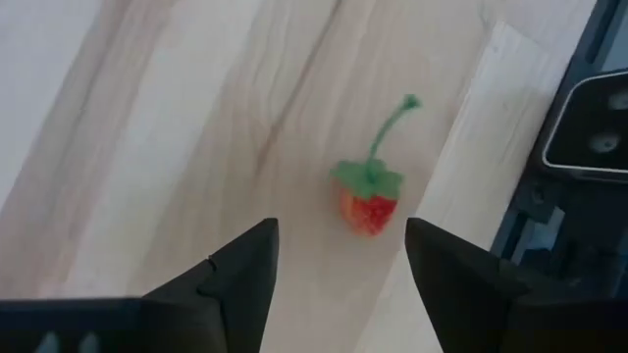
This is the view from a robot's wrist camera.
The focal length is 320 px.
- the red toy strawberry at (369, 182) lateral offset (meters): 0.01 right
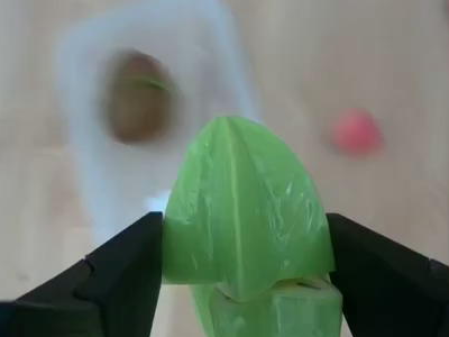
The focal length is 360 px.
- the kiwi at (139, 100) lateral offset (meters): 0.06 left
